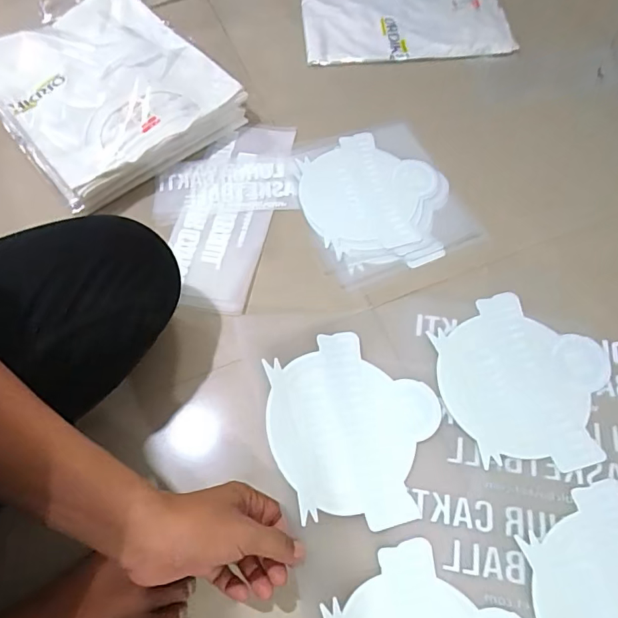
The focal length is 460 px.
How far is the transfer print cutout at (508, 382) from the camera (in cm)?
51.6
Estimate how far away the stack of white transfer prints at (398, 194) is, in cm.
64.0
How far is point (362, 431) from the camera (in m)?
0.477
